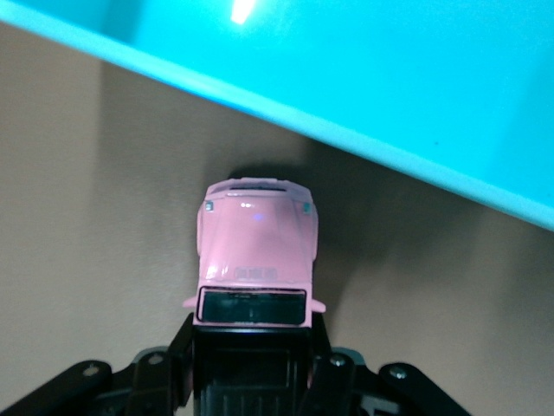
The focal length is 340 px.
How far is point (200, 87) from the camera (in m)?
0.105
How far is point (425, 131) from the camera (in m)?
0.162
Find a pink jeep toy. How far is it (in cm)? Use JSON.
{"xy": [256, 243], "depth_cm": 13.5}
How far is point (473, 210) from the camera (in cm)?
16.7
